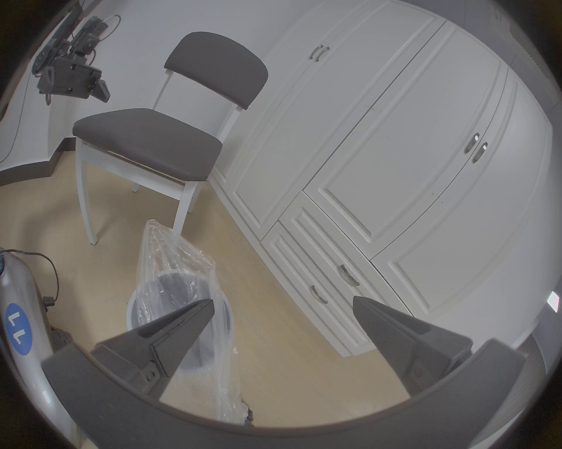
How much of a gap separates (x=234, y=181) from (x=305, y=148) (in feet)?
1.567

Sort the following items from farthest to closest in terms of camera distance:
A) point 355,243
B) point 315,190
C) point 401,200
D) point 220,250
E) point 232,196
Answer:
point 232,196, point 220,250, point 315,190, point 355,243, point 401,200

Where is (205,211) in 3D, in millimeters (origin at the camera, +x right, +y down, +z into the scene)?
(-451, -82, 850)

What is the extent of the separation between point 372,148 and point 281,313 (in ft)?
2.639

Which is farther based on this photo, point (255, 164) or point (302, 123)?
point (255, 164)

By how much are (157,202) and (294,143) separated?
0.757 m

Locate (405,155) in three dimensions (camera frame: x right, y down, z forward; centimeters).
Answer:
(43.7, -24.5, 41.0)

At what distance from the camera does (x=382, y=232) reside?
495mm

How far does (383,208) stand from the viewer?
48.3 centimetres

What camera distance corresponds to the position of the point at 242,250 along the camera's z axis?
2.671 ft

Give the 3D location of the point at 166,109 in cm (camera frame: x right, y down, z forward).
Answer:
(-77.5, -78.3, 71.2)

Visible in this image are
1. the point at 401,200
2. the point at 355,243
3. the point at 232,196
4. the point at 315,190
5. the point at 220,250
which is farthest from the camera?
the point at 232,196

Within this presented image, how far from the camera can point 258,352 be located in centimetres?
46.9

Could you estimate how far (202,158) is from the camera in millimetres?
342

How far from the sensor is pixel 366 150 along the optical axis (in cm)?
48.6

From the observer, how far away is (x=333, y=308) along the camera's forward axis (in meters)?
0.626

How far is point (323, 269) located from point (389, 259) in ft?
0.889

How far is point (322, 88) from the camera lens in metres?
0.523

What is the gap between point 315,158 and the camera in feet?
1.963

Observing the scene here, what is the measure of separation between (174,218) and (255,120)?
0.684m

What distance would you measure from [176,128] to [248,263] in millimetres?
673

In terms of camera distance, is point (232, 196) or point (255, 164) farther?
point (232, 196)

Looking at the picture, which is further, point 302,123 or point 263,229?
point 263,229
